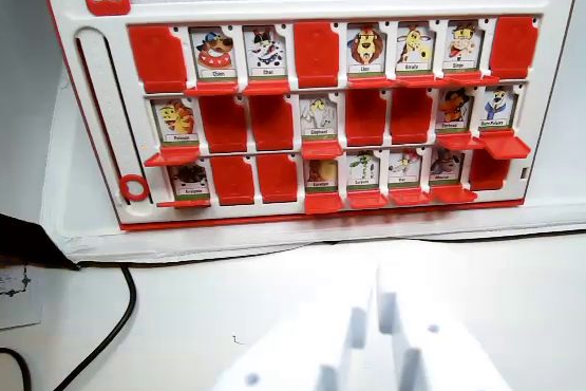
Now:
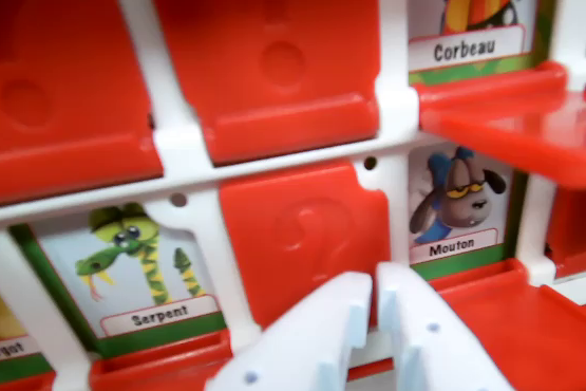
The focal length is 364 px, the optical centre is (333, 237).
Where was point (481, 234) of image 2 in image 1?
[451, 174]
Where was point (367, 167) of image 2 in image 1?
[422, 149]
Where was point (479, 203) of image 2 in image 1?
[451, 164]
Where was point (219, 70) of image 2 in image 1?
[398, 126]
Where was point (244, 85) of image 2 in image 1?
[402, 129]
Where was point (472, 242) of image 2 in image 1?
[448, 177]
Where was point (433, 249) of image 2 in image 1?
[436, 177]
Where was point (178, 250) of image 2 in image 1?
[373, 164]
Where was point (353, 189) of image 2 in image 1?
[418, 153]
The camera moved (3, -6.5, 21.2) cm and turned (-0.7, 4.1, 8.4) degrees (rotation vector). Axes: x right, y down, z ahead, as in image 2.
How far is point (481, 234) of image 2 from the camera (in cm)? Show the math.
In image 1: (451, 174)
Lens distortion: small
Without the rotation = (451, 174) rotated by (0.7, -4.1, -8.4) degrees = (413, 156)
Disparity in y = 156 − 234 = -78 px
Pixels from centre = 156 − 237 = -81 px
Depth = (focal length × move down − pixels from centre × move ahead) / disparity = (364 × (-6.5) − (-81) × 21.2) / (-78) = (-2366 − (-1717.2)) / (-78) = -648.8 / (-78) = 8.3 cm
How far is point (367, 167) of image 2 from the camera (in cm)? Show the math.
In image 1: (422, 149)
Lens distortion: small
Without the rotation = (422, 149) rotated by (0.7, -4.1, -8.4) degrees = (381, 135)
Disparity in y = 135 − 167 = -32 px
Pixels from centre = 135 − 237 = -102 px
Depth = (focal length × move down − pixels from centre × move ahead) / disparity = (364 × (-6.5) − (-102) × 21.2) / (-32) = (-2366 − (-2162.4)) / (-32) = -203.6 / (-32) = 6.4 cm
